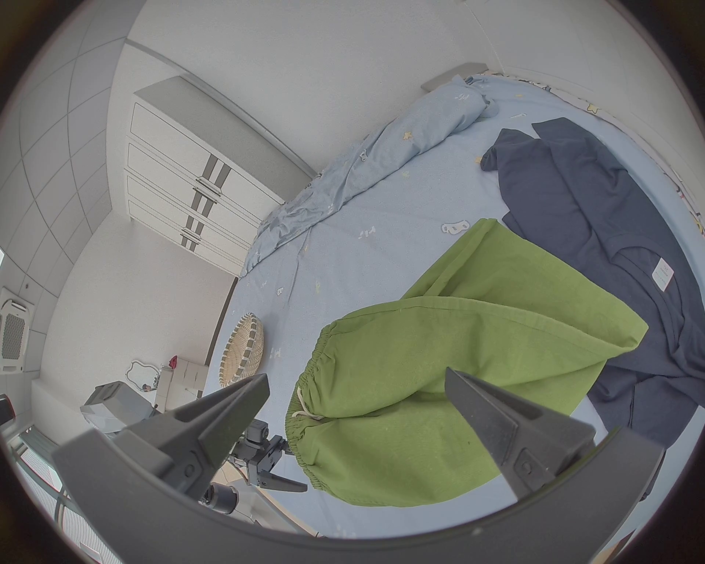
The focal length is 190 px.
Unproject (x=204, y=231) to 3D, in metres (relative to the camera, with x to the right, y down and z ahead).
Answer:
(-1.494, -0.521, 1.604)

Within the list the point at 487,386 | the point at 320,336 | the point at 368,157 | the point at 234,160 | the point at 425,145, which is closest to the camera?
the point at 487,386

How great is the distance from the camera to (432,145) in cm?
46.6

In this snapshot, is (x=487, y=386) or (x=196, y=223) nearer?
(x=487, y=386)

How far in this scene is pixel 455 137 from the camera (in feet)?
1.390

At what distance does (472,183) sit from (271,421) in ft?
2.365

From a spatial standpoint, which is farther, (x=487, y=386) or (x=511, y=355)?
(x=511, y=355)

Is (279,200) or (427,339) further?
(279,200)

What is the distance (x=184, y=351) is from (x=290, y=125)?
11.077 feet

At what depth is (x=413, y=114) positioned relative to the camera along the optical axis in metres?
0.501

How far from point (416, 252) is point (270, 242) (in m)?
0.853

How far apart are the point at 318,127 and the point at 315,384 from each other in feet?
5.625

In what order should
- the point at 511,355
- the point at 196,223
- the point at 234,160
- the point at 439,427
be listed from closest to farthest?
the point at 511,355
the point at 439,427
the point at 234,160
the point at 196,223

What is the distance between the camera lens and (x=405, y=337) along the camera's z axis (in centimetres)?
24.1

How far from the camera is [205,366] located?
8.313 feet

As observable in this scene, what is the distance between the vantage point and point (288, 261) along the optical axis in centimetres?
76.5

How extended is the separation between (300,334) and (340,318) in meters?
0.167

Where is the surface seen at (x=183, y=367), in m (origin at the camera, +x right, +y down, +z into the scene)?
(-2.557, 1.296, 2.149)

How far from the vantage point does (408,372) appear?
0.687 ft

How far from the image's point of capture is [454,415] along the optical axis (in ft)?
0.597

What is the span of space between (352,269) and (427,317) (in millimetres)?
257

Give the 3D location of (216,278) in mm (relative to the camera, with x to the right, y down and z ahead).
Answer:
(-2052, -54, 2529)

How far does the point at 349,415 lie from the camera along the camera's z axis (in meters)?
0.244
